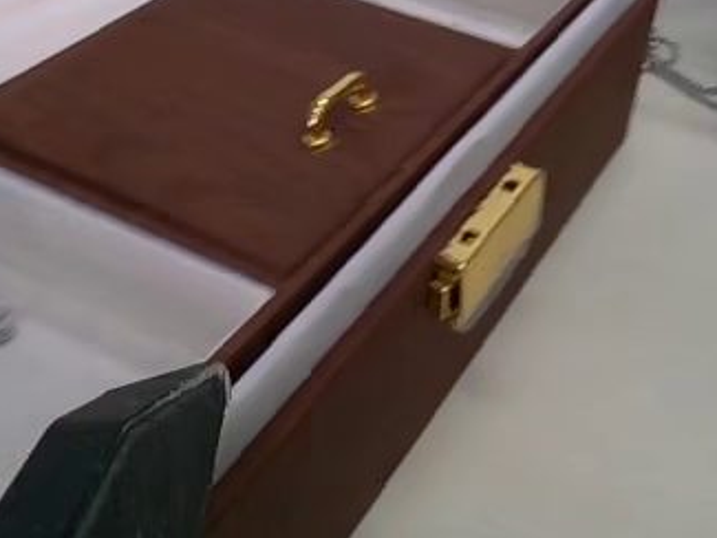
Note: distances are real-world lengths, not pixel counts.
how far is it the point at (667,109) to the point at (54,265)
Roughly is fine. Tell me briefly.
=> About 198 millimetres, straight-line.
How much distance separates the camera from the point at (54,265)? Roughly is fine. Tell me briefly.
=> 164 millimetres or so.
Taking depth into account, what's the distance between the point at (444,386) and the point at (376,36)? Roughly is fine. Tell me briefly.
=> Straight line: 76 millimetres.
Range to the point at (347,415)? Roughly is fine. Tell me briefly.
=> Somewhere near 142 millimetres.
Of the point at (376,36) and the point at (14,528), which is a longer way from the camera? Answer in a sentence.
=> The point at (376,36) is more distant.
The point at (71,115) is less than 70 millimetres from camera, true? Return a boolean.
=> False
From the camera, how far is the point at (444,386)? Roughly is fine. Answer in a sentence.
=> Its depth is about 187 millimetres.
